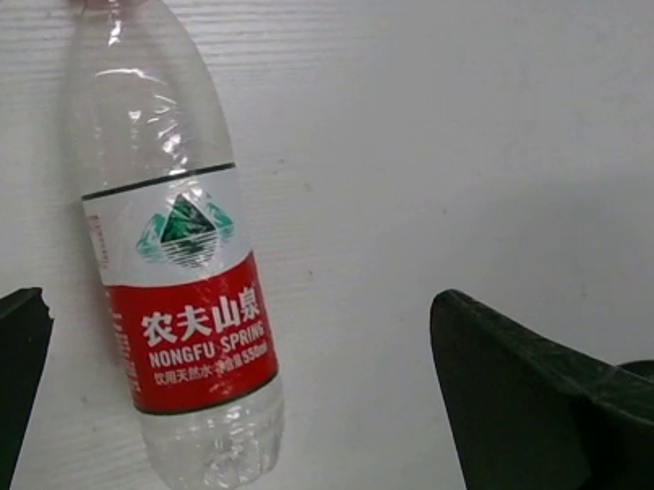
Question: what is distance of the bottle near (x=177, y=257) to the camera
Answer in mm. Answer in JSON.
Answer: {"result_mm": 232}

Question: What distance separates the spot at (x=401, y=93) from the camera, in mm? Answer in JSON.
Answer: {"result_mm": 337}

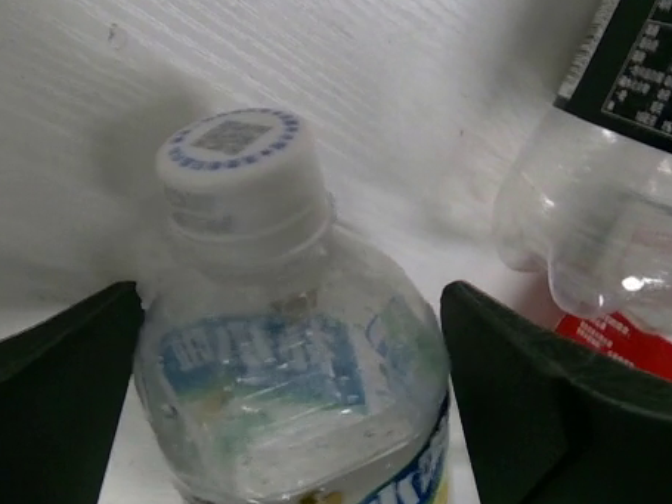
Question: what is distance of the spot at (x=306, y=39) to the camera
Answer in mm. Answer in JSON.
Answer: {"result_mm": 131}

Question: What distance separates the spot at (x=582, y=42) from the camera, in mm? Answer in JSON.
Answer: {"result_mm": 164}

